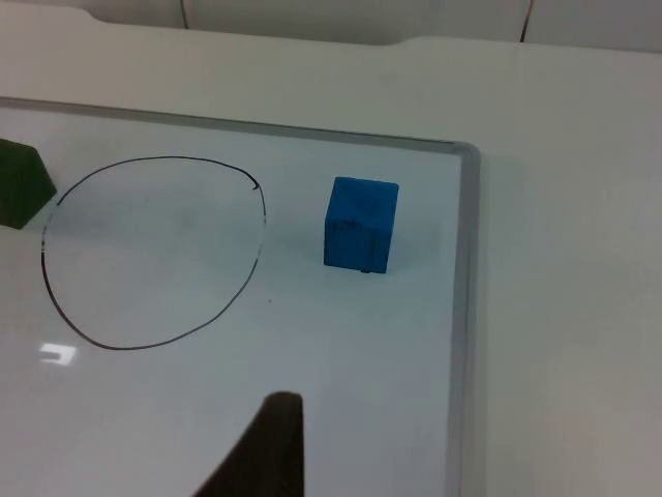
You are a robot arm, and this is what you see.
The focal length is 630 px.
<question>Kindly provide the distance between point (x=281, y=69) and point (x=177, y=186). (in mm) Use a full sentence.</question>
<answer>The vector from point (x=281, y=69) to point (x=177, y=186) has a length of 211 millimetres.</answer>
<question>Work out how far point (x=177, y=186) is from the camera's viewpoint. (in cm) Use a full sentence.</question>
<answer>Point (x=177, y=186) lies at roughly 56 centimetres from the camera.</answer>
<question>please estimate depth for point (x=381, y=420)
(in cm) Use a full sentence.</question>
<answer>Point (x=381, y=420) has a depth from the camera of 41 centimetres.</answer>
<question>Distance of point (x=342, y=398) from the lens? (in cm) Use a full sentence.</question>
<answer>Measured from the camera, point (x=342, y=398) is 42 centimetres away.</answer>
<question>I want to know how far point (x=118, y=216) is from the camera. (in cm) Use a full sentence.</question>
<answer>Looking through the camera, point (x=118, y=216) is about 53 centimetres away.</answer>
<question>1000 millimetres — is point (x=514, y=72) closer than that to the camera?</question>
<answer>Yes.</answer>
